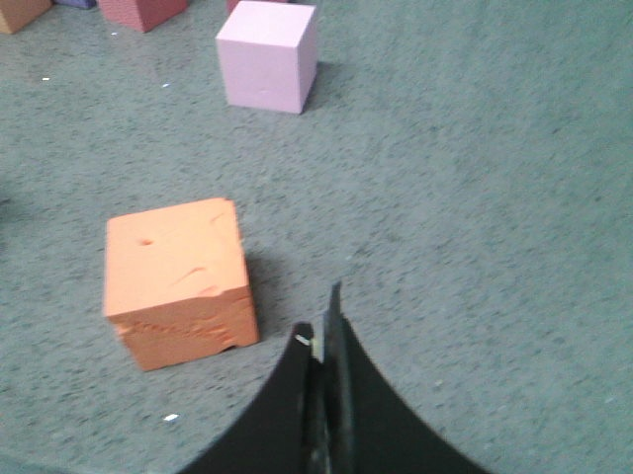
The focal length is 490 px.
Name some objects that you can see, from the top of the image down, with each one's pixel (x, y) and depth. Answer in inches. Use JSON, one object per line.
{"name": "pink cube", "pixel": [268, 50], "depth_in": 14.2}
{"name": "orange cube", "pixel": [177, 290], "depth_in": 8.8}

